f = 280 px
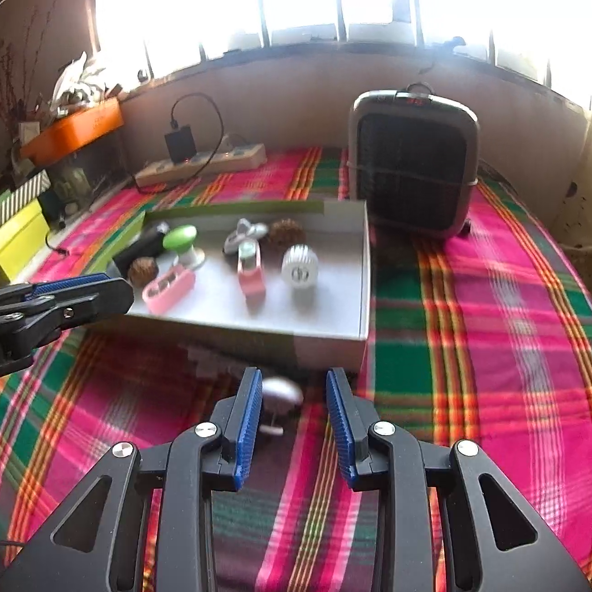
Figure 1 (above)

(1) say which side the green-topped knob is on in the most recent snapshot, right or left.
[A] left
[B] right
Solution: [A] left
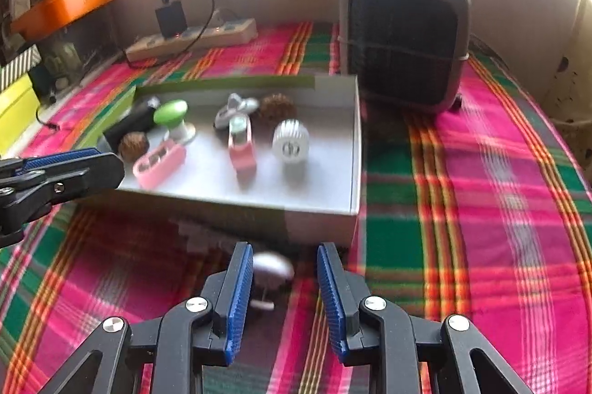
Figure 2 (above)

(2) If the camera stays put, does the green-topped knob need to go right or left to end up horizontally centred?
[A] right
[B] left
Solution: [A] right
